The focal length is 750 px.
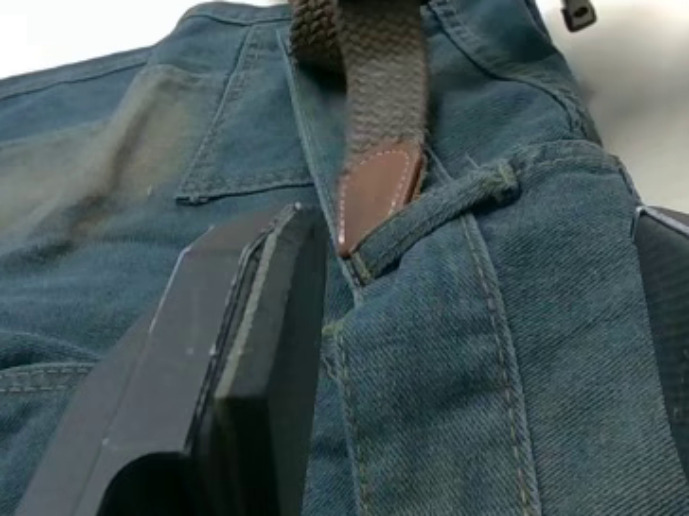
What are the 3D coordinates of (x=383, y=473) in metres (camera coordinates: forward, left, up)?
(0.180, -0.010, -0.052)

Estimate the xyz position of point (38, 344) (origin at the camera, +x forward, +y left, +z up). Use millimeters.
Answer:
(246, 97, -27)

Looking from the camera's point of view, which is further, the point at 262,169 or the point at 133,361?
the point at 262,169

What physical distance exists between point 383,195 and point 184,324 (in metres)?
0.180

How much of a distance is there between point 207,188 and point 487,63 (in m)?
0.123

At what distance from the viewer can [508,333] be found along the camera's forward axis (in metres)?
0.188

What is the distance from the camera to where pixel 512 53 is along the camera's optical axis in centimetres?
28.4

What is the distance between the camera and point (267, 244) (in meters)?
0.077

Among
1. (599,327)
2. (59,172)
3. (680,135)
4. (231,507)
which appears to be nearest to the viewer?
(231,507)

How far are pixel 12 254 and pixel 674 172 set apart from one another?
24.9cm

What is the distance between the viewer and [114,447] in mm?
59

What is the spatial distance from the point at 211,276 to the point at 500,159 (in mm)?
165

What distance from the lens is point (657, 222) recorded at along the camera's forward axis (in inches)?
3.46

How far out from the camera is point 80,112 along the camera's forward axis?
1.300 ft

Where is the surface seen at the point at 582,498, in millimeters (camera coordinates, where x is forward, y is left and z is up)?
(160, -52, -53)

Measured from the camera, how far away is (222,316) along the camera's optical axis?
68 mm

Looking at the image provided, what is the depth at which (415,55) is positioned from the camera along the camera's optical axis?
0.271 meters

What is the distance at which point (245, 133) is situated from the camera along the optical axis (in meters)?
0.327

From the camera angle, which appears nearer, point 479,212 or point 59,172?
point 479,212

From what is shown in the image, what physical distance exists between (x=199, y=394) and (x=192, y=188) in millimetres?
254

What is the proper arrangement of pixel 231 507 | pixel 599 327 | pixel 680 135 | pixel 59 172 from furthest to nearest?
pixel 59 172 > pixel 680 135 > pixel 599 327 > pixel 231 507

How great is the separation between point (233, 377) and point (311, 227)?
1.07 inches

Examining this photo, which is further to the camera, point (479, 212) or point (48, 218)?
point (48, 218)
